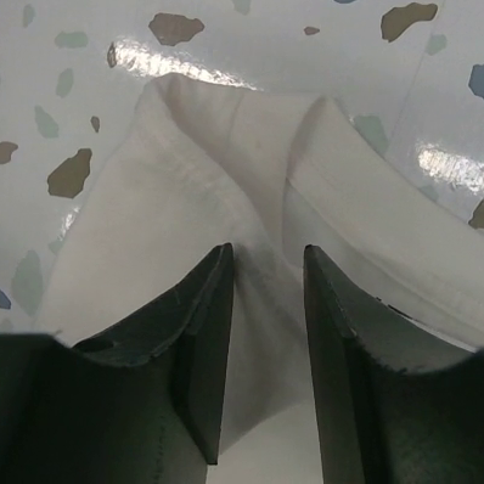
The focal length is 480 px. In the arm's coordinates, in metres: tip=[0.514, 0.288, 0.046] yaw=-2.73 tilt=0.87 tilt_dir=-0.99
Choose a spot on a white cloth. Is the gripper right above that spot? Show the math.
White cloth: at (268, 173)
Spot straight below the gripper: (276, 250)
Error right in the image ≈ -0.004 m
Error up in the image ≈ 0.027 m
Image right, in the arm's axes = (cos(yaw), sin(yaw)) = (cos(-2.73), sin(-2.73)) = (-0.916, -0.400)
Image up, in the arm's axes = (-sin(yaw), cos(yaw)) = (0.400, -0.916)
Move = error right × image right + error up × image up = -0.004 × (-0.916, -0.400) + 0.027 × (0.400, -0.916) = (0.014, -0.023) m
New position = tip + move = (0.514, 0.288) + (0.014, -0.023) = (0.528, 0.265) m
Length of the move = √(0.014² + (-0.023)²) = 0.027 m
Lined up (within 0.02 m)? 0.027 ≥ 0.02, so no
